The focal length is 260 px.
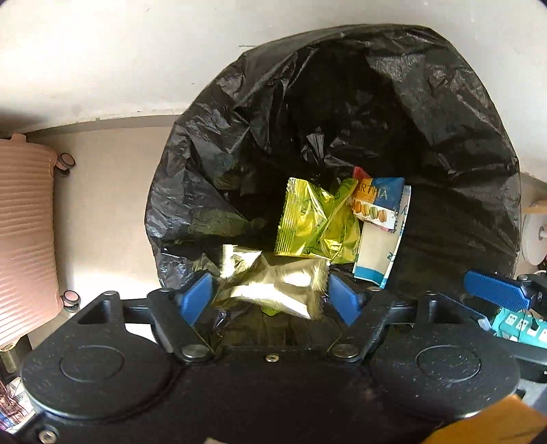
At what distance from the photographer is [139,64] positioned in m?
0.245

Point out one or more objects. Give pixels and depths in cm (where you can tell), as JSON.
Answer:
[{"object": "gold foil wrapper", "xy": [273, 285]}, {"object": "yellow-green foil packet", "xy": [307, 222], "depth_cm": 18.4}, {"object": "black bin bag", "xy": [444, 113], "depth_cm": 15.4}, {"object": "small macaron-print packet", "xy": [374, 202], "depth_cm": 24.7}]

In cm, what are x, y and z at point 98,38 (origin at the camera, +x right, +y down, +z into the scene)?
(-18.1, -18.5, 16.9)

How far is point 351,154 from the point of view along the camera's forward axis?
0.901ft

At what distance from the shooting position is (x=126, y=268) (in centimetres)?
55.5

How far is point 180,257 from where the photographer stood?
0.499 feet

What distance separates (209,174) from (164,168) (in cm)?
2.7

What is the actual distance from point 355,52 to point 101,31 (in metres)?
0.240

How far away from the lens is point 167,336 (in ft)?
0.215

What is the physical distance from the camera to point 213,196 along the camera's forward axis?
14.6 cm

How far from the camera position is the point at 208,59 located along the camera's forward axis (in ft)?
0.816

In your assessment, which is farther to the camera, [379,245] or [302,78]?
[379,245]

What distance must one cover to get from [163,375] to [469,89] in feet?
0.767

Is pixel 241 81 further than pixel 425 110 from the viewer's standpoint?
No

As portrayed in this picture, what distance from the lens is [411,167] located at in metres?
0.224

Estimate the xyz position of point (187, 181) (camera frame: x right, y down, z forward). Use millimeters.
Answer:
(-47, -19, 136)

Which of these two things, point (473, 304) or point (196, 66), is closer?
point (473, 304)

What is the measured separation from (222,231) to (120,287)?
1.869 feet
